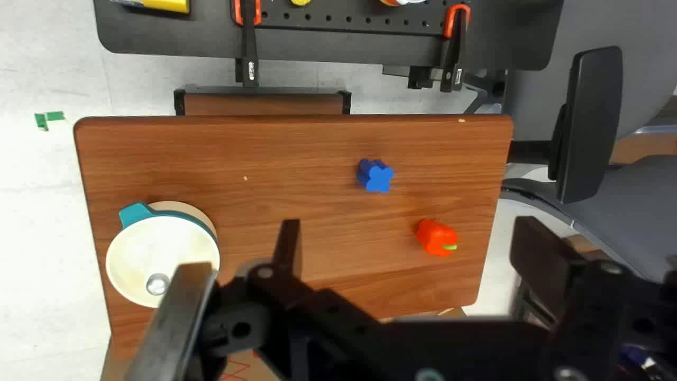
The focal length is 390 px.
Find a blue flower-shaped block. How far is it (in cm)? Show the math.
Position in the image: (375, 175)
Edge pixels: (372, 191), (376, 160)
Apparent size = sqrt((376 - 372)^2 + (191 - 160)^2) = 31 px
True size ≈ 4.4 cm
Depth = focal length * true size / apparent size = 390 * 4.4 / 31 = 55.4 cm
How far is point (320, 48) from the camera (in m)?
0.516
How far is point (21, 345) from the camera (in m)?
1.278
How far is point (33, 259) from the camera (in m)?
1.184
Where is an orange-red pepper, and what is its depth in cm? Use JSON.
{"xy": [437, 237], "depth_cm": 57.0}
